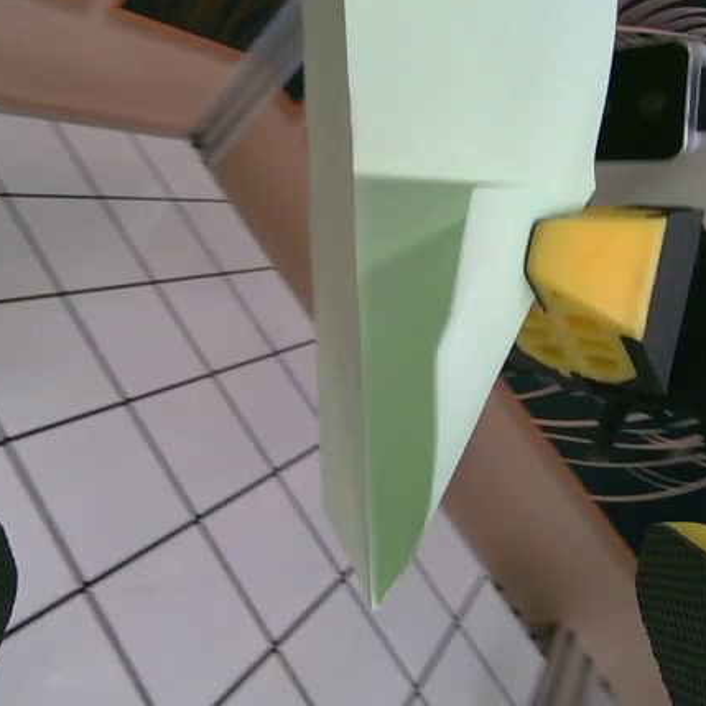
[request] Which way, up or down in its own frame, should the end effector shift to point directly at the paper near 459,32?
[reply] Up
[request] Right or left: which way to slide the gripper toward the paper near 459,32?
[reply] Right
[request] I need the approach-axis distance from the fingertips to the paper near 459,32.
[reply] 3.7 in
